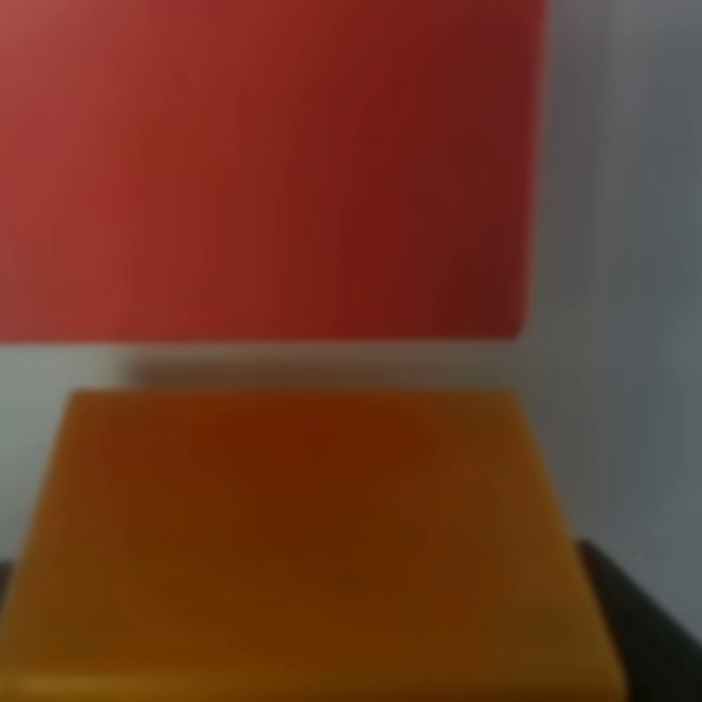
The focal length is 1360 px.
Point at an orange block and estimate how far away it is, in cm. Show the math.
Location: (285, 599)
Edge pixels: (7, 602), (595, 602)
Span in pixels = 595 - 7 = 588 px
Real span ~ 4.4 cm
Distance = focal length * real span / span in pixels = 1360 * 4.4 / 588 = 10.2 cm
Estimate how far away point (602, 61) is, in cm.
13.8
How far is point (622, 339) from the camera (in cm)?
14.6
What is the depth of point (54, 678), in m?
0.096
